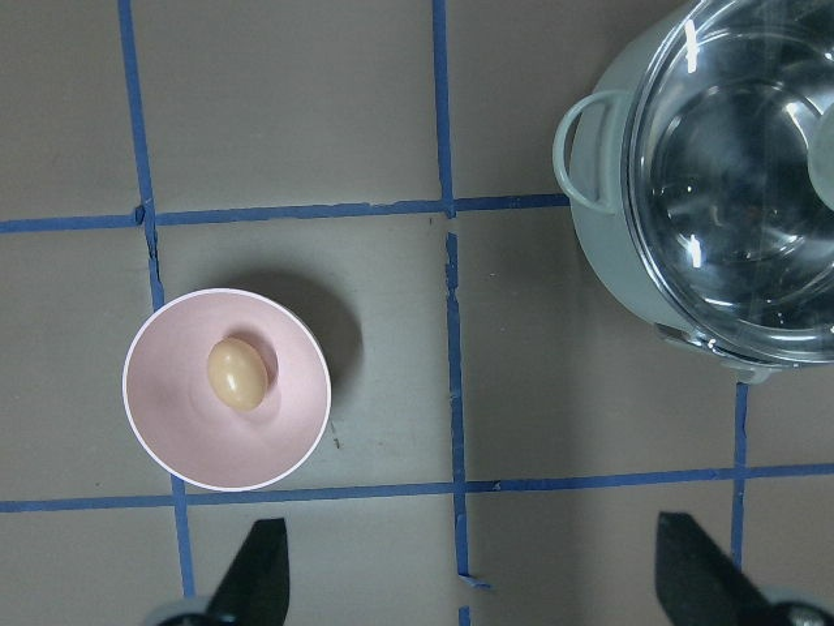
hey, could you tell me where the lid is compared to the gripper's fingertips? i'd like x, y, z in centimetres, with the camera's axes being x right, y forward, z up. [21.9, 28.9, 13.2]
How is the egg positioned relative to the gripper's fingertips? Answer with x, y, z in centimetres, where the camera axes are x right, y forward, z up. [-15.1, 30.3, 0.7]
